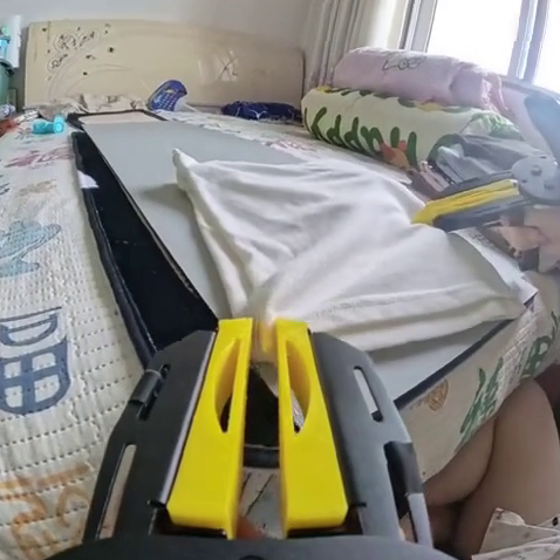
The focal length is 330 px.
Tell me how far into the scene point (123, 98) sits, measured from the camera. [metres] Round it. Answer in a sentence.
Measured from the camera, point (123, 98) is 2.29 m away.
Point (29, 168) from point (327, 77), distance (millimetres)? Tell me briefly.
Straight-line distance, point (29, 168) to point (327, 77): 2963 mm.
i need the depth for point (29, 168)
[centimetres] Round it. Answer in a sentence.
Seen from the camera, point (29, 168) lies at a depth of 74 cm.
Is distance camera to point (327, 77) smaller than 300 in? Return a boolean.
True
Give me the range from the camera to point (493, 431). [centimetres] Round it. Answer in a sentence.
Point (493, 431) appears at a camera distance of 65 cm.
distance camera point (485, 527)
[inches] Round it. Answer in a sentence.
Point (485, 527) sits 21 in from the camera.
